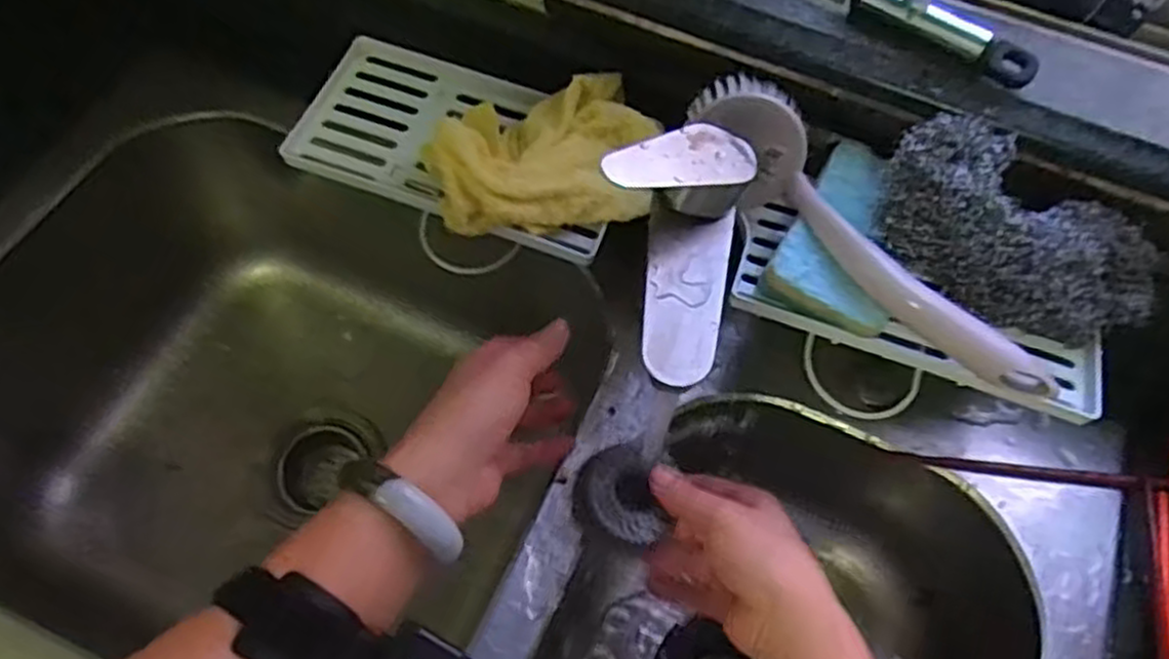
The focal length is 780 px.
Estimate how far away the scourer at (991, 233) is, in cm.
42.7
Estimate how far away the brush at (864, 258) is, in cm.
43.4
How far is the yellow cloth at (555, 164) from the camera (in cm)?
46.8
